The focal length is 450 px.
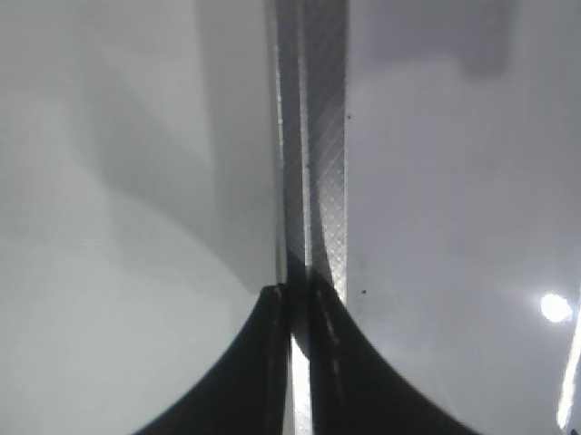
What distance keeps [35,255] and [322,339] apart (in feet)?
0.294

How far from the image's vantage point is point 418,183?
0.136 metres

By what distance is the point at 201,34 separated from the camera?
11.2 centimetres

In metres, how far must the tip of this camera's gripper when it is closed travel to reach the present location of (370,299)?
0.036

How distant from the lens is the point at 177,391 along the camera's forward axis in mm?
152

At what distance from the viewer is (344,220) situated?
5.24 inches

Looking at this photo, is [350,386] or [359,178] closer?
[350,386]

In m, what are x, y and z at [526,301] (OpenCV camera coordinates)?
(0.082, 0.034, 0.157)

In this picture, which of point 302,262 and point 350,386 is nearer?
point 350,386

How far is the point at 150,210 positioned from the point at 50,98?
0.124 ft

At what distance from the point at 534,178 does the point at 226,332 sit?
109mm

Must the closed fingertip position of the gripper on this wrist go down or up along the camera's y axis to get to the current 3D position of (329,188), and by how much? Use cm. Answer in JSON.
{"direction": "up", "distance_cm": 3.9}

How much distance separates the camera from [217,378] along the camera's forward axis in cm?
7.6

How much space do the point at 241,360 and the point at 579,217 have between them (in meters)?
0.123

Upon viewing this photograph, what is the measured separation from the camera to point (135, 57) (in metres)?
0.112

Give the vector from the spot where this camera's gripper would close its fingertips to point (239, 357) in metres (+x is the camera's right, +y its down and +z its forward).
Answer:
(-0.012, -0.007, -0.038)

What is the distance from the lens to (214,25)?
0.111 meters

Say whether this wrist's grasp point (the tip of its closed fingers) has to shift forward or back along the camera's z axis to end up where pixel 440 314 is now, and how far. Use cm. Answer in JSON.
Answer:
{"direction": "forward", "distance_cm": 3.4}

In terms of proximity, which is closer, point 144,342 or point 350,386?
point 350,386

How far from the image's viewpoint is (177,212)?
12.9 centimetres

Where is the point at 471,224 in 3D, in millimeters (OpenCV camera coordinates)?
(58, 7, 143)

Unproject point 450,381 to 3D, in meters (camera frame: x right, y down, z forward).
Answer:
(0.059, 0.066, 0.165)

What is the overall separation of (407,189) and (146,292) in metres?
0.086

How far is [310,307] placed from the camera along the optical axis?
0.350 ft

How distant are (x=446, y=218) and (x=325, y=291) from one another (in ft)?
0.173
